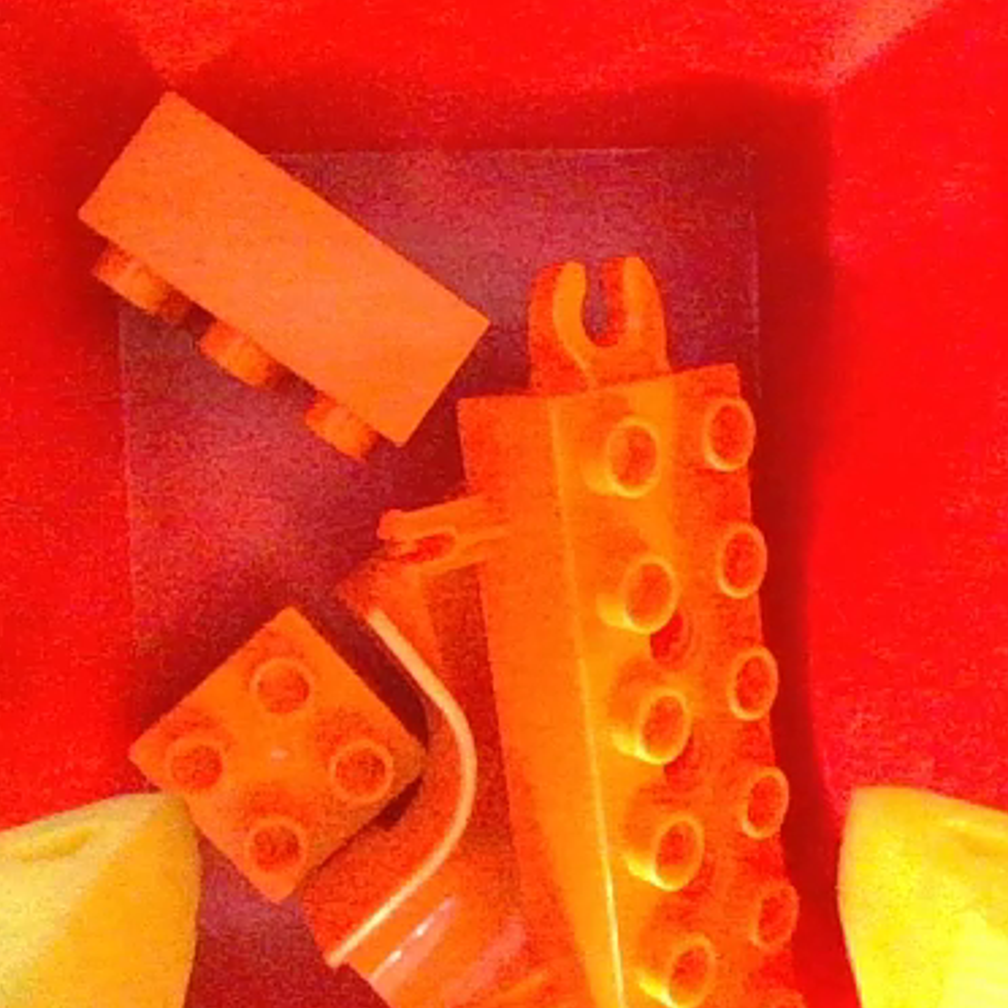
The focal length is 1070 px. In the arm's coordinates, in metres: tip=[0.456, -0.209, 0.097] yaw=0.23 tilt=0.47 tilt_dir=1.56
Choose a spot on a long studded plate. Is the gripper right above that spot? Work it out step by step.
Long studded plate: pixel (646, 697)
Spot straight below the gripper: (475, 728)
Error right in the image ≈ 0.018 m
Error up in the image ≈ 0.007 m
Image right, in the arm's axes = (cos(yaw), sin(yaw)) = (cos(0.23), sin(0.23)) = (0.974, 0.228)
Image up, in the arm's axes = (-sin(yaw), cos(yaw)) = (-0.228, 0.974)
Move = error right × image right + error up × image up = 0.018 × (0.974, 0.228) + 0.007 × (-0.228, 0.974) = (0.016, 0.011) m
Goal = tip + move = (0.456, -0.209) + (0.016, 0.011) = (0.472, -0.198) m
Distance to move = √(0.016² + 0.011²) = 0.019 m
Lined up (within 0.02 m)? 0.019 < 0.02, so yes
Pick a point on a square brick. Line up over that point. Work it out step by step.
Square brick: pixel (280, 757)
Spot straight below the gripper: (475, 728)
Error right in the image ≈ -0.026 m
Error up in the image ≈ -0.007 m
Image right, in the arm's axes = (cos(yaw), sin(yaw)) = (cos(0.23), sin(0.23)) = (0.974, 0.228)
Image up, in the arm's axes = (-sin(yaw), cos(yaw)) = (-0.228, 0.974)
Move = error right × image right + error up × image up = -0.026 × (0.974, 0.228) + (-0.007) × (-0.228, 0.974) = (-0.024, -0.013) m
Goal = tip + move = (0.456, -0.209) + (-0.024, -0.013) = (0.432, -0.222) m
Distance to move = √((-0.024)² + (-0.013)²) = 0.027 m
Lined up already (within 0.02 m)? 0.027 ≥ 0.02, so no
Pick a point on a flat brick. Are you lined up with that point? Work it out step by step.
Flat brick: pixel (280, 304)
Spot straight below the gripper: (475, 728)
Error right in the image ≈ -0.023 m
Error up in the image ≈ 0.053 m
Image right, in the arm's axes = (cos(yaw), sin(yaw)) = (cos(0.23), sin(0.23)) = (0.974, 0.228)
Image up, in the arm's axes = (-sin(yaw), cos(yaw)) = (-0.228, 0.974)
Move = error right × image right + error up × image up = -0.023 × (0.974, 0.228) + 0.053 × (-0.228, 0.974) = (-0.034, 0.046) m
Goal = tip + move = (0.456, -0.209) + (-0.034, 0.046) = (0.422, -0.163) m
Distance to move = √((-0.034)² + 0.046²) = 0.057 m
Lined up (within 0.02 m)? 0.057 ≥ 0.02, so no
